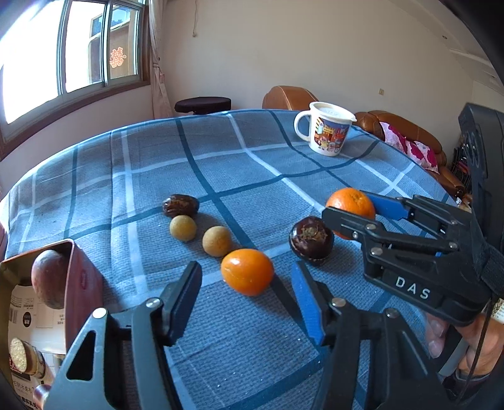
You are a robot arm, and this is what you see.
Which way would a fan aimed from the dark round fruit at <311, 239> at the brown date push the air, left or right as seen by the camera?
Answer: left
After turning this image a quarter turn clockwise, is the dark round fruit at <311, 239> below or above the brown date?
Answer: below
